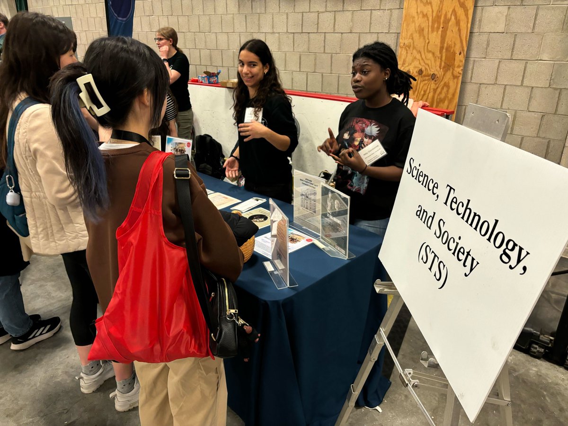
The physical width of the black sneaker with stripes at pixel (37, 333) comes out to nine centimetres.
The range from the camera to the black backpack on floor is four hundred two centimetres.
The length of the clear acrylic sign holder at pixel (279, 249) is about twenty-nine centimetres.
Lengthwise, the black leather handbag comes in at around fifty-four centimetres.
